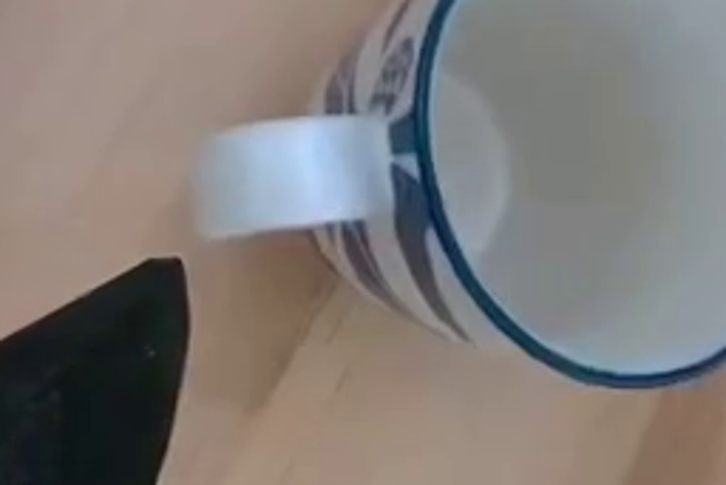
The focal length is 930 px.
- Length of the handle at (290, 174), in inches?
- approx. 1.2 in
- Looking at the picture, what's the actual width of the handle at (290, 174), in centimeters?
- approx. 1.7 cm
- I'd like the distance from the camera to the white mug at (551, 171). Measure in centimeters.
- approx. 24.9 cm
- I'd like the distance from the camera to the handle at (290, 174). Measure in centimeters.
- approx. 14.4 cm
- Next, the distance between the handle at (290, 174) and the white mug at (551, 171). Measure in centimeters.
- approx. 12.0 cm
